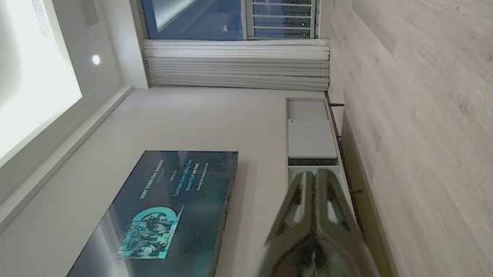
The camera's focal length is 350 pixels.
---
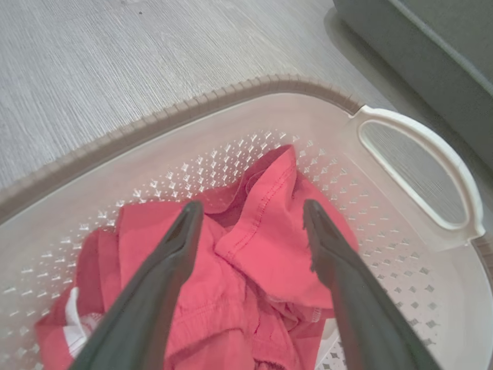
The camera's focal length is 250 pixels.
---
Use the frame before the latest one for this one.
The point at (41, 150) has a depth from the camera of 3.2 metres.
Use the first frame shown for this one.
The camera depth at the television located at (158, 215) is 2.2 metres.
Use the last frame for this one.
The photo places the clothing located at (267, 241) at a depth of 0.2 metres.
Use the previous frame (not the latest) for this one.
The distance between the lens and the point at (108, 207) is 2.5 metres.
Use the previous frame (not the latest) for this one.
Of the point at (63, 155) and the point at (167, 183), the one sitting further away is the point at (63, 155).
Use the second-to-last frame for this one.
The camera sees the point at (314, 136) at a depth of 2.4 metres.
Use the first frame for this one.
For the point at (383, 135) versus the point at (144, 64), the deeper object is the point at (144, 64).
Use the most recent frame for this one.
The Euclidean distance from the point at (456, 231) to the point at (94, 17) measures 0.5 metres.
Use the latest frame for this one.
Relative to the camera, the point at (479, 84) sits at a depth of 0.3 metres.
